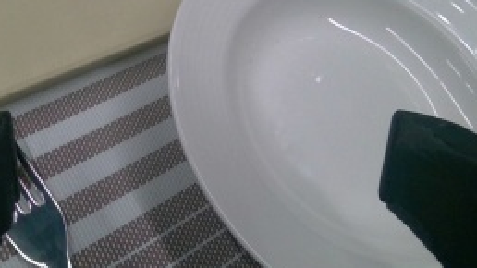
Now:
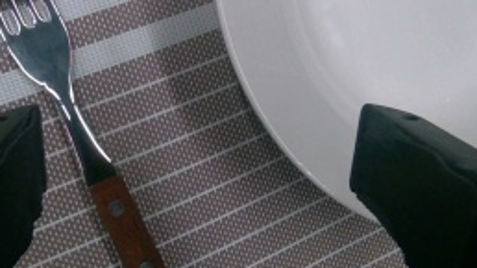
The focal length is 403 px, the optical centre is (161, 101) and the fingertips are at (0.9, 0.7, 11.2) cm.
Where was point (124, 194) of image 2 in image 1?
out of view
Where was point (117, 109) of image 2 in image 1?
out of view
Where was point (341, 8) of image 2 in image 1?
[298, 144]
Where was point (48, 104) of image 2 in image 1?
out of view
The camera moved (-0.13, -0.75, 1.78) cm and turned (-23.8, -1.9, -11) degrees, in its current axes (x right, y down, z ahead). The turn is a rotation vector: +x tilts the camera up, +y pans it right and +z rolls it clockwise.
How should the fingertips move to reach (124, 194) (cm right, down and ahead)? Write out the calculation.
Same point in image 1: out of view, so can't triangulate
Estimated depth ≈ 15.6 cm
Right of the camera = (x - centre x) · depth / focal length = (124 - 161) · 15.6 / 403 = -1.4 cm
Down from the camera = (y - centre y) · depth / focal length = (194 - 101) · 15.6 / 403 = 3.6 cm
From the fingertips = (right, down, depth) - fingertips = (-1.4, 3.6, 15.6) - (0.9, 0.7, 11.2) = (-2.3, 2.9, 4.4) cm
Would closing now pinch that exact spot? no
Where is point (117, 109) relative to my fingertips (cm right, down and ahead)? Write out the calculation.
Same point in image 1: out of view, so can't triangulate
Estimated depth ≈ 16.6 cm
Right of the camera = (x - centre x) · depth / focal length = (117 - 161) · 16.6 / 403 = -1.8 cm
Down from the camera = (y - centre y) · depth / focal length = (109 - 101) · 16.6 / 403 = 0.3 cm
From the fingertips = (right, down, depth) - fingertips = (-1.8, 0.3, 16.6) - (0.9, 0.7, 11.2) = (-2.7, -0.4, 5.4) cm
Would closing now pinch that exact spot? no
